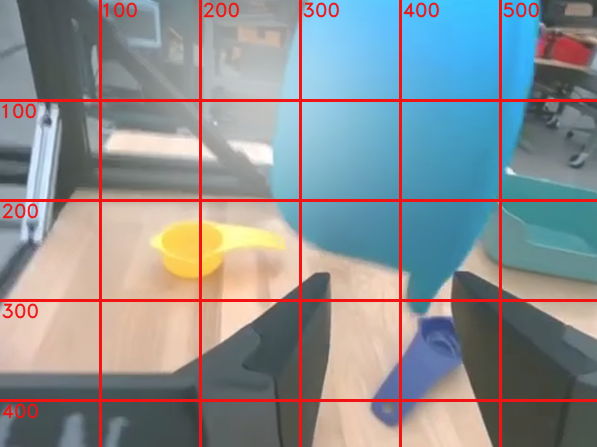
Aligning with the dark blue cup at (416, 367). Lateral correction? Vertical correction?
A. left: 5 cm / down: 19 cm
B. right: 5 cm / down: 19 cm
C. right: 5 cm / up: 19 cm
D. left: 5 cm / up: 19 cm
B
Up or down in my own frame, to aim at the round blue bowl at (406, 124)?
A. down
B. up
B
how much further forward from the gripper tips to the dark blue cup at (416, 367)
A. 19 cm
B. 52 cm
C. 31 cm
A
